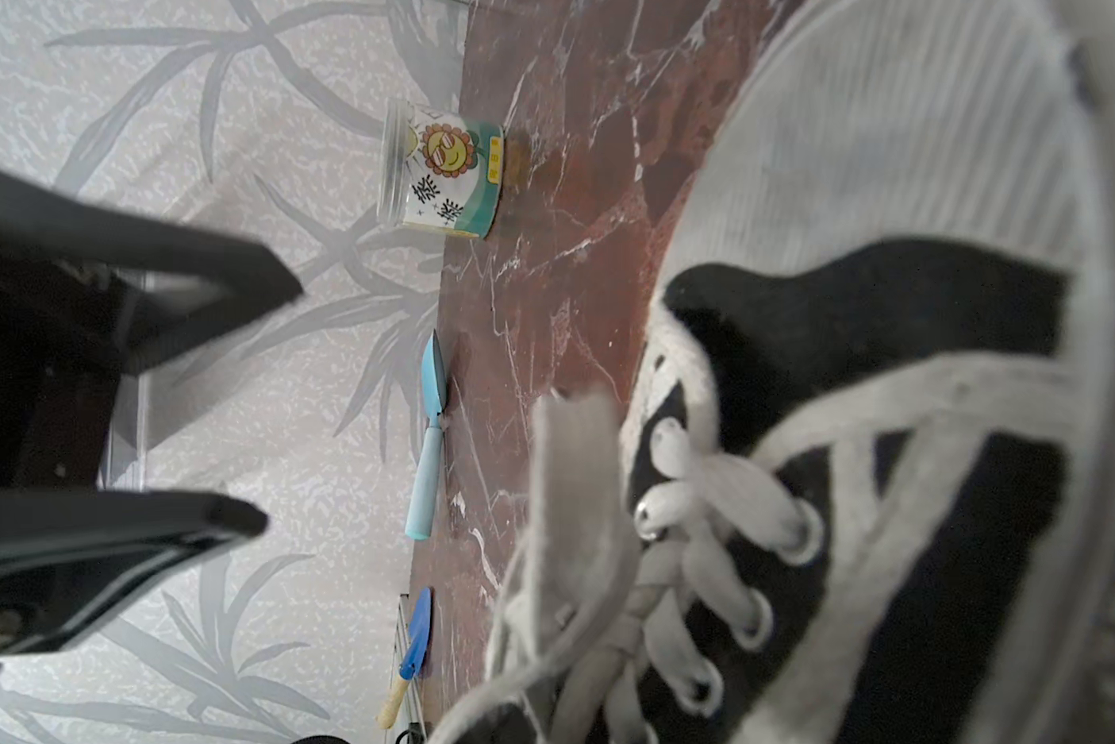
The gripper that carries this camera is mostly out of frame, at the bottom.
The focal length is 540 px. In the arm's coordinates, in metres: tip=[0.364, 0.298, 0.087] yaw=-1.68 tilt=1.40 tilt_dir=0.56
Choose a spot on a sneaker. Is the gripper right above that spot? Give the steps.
Sneaker: at (902, 560)
Where the gripper would land: (549, 724)
Error right in the image ≈ 0.056 m
Error up in the image ≈ 0.018 m
Image right, in the arm's axes = (cos(yaw), sin(yaw)) = (cos(-1.68), sin(-1.68)) = (-0.109, -0.994)
Image up, in the arm's axes = (-sin(yaw), cos(yaw)) = (0.994, -0.109)
Move = error right × image right + error up × image up = 0.056 × (-0.109, -0.994) + 0.018 × (0.994, -0.109) = (0.012, -0.058) m
New position = tip + move = (0.364, 0.298) + (0.012, -0.058) = (0.376, 0.240) m
Length of the move = √(0.012² + (-0.058)²) = 0.059 m
Lined up (within 0.02 m)? 0.059 ≥ 0.02, so no
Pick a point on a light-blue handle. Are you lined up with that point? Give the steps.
Light-blue handle: at (421, 510)
Where the gripper would land: (549, 724)
Error right in the image ≈ -0.402 m
Error up in the image ≈ 0.142 m
Image right, in the arm's axes = (cos(yaw), sin(yaw)) = (cos(-1.68), sin(-1.68)) = (-0.109, -0.994)
Image up, in the arm's axes = (-sin(yaw), cos(yaw)) = (0.994, -0.109)
Move = error right × image right + error up × image up = -0.402 × (-0.109, -0.994) + 0.142 × (0.994, -0.109) = (0.185, 0.384) m
New position = tip + move = (0.364, 0.298) + (0.185, 0.384) = (0.549, 0.682) m
Length of the move = √(0.185² + 0.384²) = 0.426 m
Lined up (within 0.02 m)? 0.426 ≥ 0.02, so no
